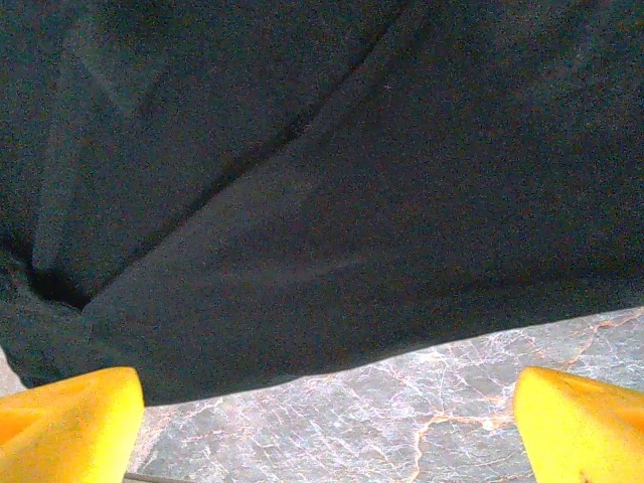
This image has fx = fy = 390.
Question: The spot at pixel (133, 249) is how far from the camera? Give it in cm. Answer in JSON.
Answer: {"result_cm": 27.7}

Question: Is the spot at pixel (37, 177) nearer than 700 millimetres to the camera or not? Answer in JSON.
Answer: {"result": true}

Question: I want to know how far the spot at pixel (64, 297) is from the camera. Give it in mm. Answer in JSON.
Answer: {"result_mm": 359}

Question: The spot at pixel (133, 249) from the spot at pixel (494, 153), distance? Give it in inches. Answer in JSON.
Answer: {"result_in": 9.5}

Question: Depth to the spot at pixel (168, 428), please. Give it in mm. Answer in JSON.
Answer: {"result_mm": 377}

